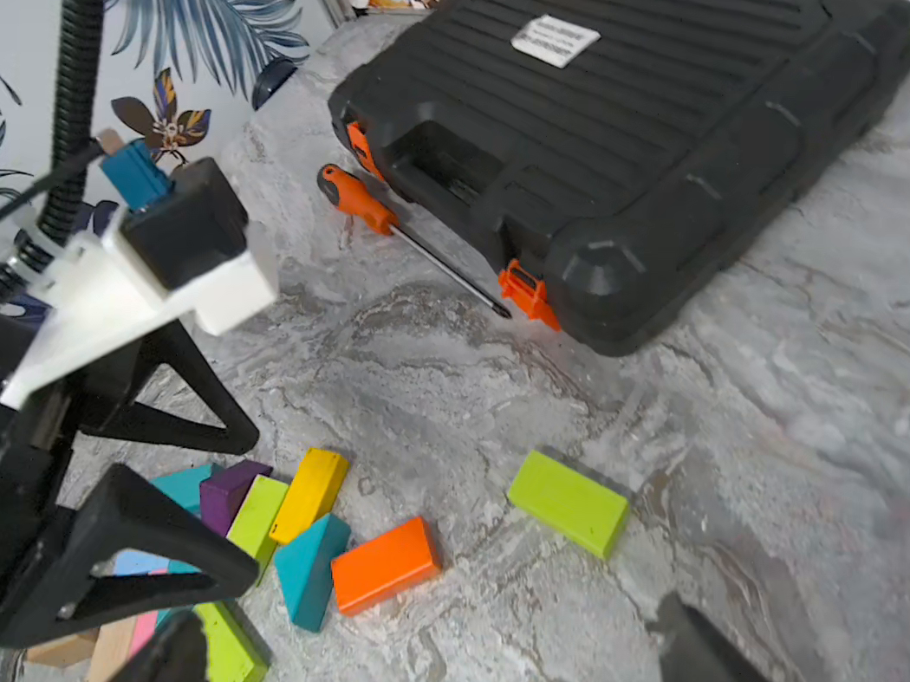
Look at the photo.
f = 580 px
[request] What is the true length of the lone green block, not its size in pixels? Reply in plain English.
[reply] The overall length of the lone green block works out to 0.062m.
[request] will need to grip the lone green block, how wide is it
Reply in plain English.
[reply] The true width of the lone green block is 0.035m.
